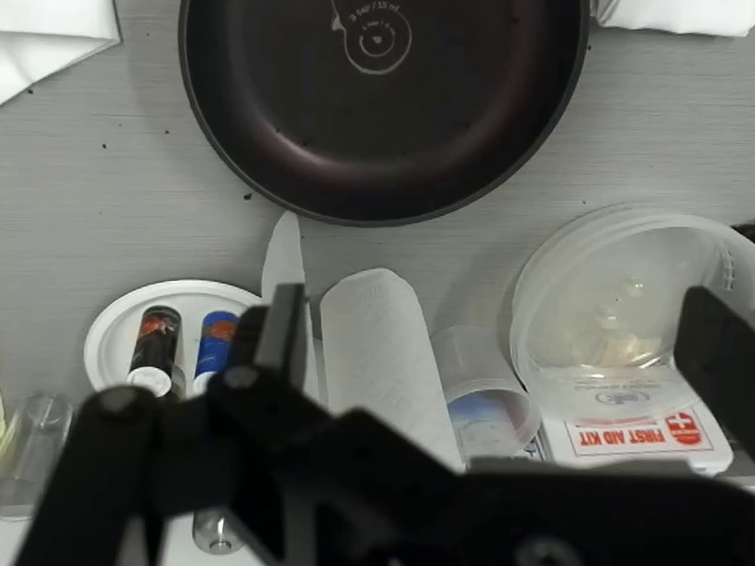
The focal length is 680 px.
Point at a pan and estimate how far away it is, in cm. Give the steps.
Position in the image: (383, 19)
Edge pixels: (180, 61), (582, 61)
Apparent size = 582 - 180 = 402 px
Physical size ≈ 30.1 cm
Depth = focal length × physical size / apparent size = 680 × 30.1 / 402 = 50.9 cm
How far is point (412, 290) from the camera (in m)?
0.70
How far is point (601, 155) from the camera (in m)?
0.64
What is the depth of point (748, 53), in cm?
59.0
